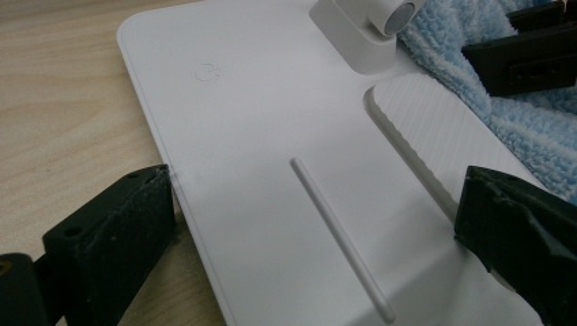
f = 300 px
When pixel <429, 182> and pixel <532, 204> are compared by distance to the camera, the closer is pixel <532, 204>.
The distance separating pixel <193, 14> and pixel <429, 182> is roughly 12 cm.
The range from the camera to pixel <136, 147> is 11 cm.
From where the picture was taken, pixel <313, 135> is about 10 cm away.
